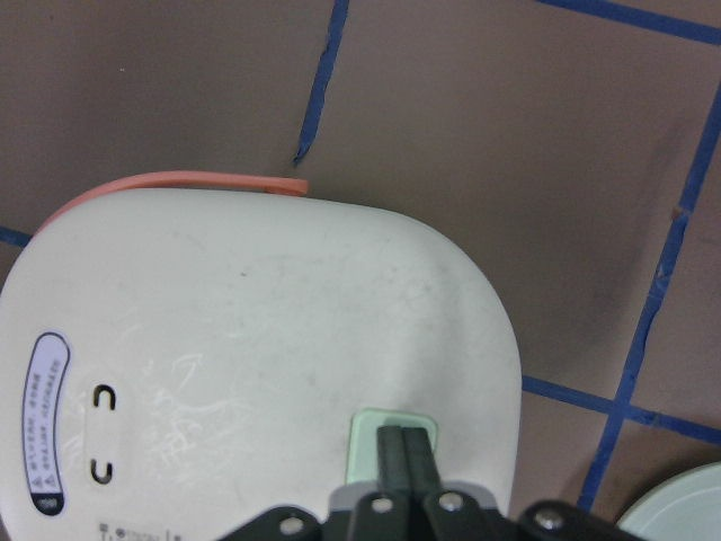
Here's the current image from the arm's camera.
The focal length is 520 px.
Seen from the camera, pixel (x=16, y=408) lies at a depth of 0.17 m.
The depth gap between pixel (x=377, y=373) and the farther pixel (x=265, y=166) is 0.18 m.
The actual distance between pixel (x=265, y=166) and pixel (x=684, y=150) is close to 0.27 m.
